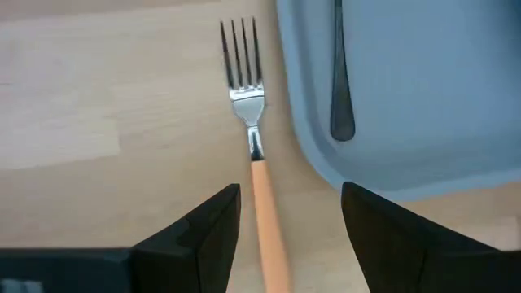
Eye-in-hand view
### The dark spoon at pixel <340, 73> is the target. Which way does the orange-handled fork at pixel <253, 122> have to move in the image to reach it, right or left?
right

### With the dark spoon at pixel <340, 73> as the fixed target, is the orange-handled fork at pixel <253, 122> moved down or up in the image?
up

